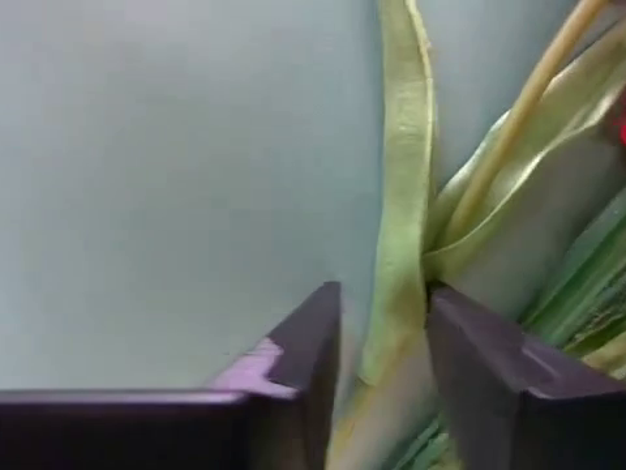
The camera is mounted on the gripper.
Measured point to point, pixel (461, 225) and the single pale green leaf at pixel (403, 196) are 15 mm apart.
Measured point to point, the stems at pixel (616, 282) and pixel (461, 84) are 62 mm apart.
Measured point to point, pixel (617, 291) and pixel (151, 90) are 122 mm apart.
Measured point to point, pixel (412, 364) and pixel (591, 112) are 75 mm apart.
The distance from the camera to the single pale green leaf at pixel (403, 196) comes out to 95 mm.
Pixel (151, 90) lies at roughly 101 mm from the camera.
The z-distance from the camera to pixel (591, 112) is 91 mm.
